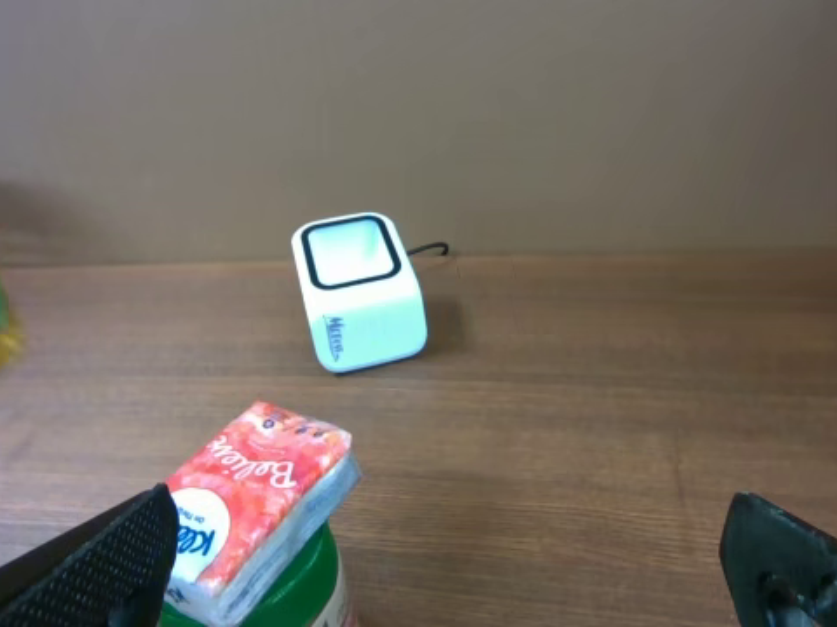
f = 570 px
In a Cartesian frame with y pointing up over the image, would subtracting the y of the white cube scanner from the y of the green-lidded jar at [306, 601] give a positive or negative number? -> negative
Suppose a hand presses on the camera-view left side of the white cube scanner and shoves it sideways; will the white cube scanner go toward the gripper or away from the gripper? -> toward the gripper
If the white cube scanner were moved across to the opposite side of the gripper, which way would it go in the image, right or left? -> right
